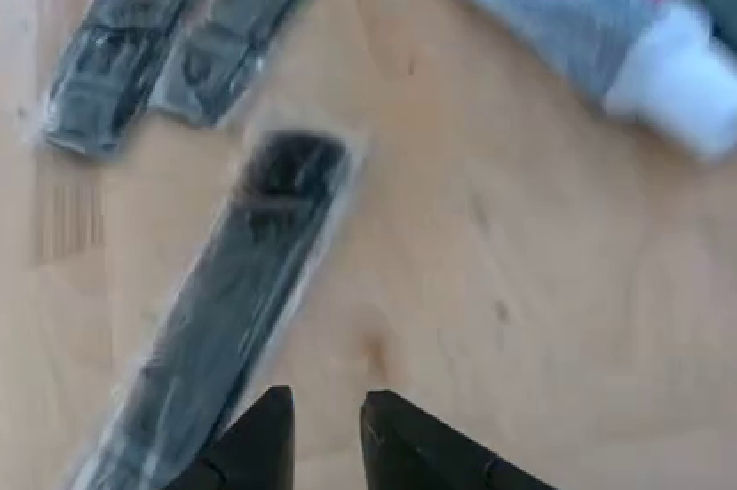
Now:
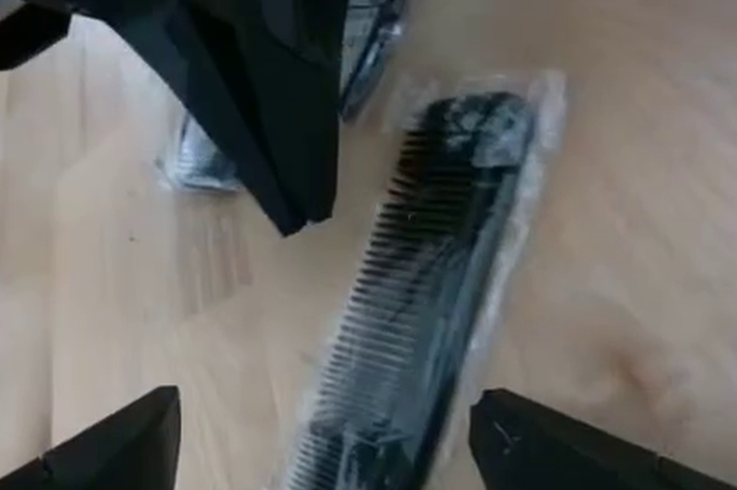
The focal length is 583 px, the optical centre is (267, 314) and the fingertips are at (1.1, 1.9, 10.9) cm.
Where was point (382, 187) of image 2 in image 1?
[231, 188]
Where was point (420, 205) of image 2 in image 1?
[256, 209]
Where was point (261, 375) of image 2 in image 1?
[103, 325]
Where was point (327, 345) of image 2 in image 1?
[166, 307]
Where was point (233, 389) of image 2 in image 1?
[75, 333]
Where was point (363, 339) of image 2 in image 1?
[196, 307]
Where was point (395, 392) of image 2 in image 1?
[216, 351]
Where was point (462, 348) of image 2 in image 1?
[271, 324]
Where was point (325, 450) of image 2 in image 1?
[154, 391]
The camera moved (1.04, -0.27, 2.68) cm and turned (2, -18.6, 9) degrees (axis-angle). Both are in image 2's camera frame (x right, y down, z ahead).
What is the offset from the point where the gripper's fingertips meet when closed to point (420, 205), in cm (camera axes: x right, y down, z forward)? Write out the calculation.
Match in image 1: (256, 209)
Lens distortion: small
Corrected for the turn = (256, 209) rotated by (-2, 18.6, -9) degrees = (434, 214)
Disparity in x = 434 - 420 = 14 px
Pixels from centre = 434 - 267 = 167 px
Depth = (focal length · move right - pixels from centre · move ahead) / disparity = (583 · 1.04 - 167 · 2.68) / 14 = (606.32 - 447.56) / 14 = 158.76 / 14 = 11.3 cm
Right of the camera = (x - centre x) · depth / focal length = (420 - 267) · 11.3 / 583 = 3.0 cm
Down from the camera = (y - centre y) · depth / focal length = (205 - 314) · 11.3 / 583 = -2.1 cm
From the fingertips = (right, down, depth) - fingertips = (3.0, -2.1, 11.3) - (1.1, 1.9, 10.9) = (1.9, -4.0, 0.4) cm
Between the fingers? no
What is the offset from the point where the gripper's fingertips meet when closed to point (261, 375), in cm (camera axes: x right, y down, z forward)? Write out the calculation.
Match in image 1: (103, 325)
Lens distortion: small
Corrected for the turn = (103, 325) rotated by (-2, 18.6, -9) degrees = (301, 355)
Disparity in x = 301 - 261 = 40 px
Pixels from centre = 301 - 267 = 34 px
Depth = (focal length · move right - pixels from centre · move ahead) / disparity = (583 · 1.04 - 34 · 2.68) / 40 = (606.32 - 91.12) / 40 = 515.2 / 40 = 12.9 cm
Right of the camera = (x - centre x) · depth / focal length = (261 - 267) · 12.9 / 583 = -0.1 cm
Down from the camera = (y - centre y) · depth / focal length = (375 - 314) · 12.9 / 583 = 1.3 cm
From the fingertips = (right, down, depth) - fingertips = (-0.1, 1.3, 12.9) - (1.1, 1.9, 10.9) = (-1.2, -0.6, 2.0) cm
Between the fingers? no
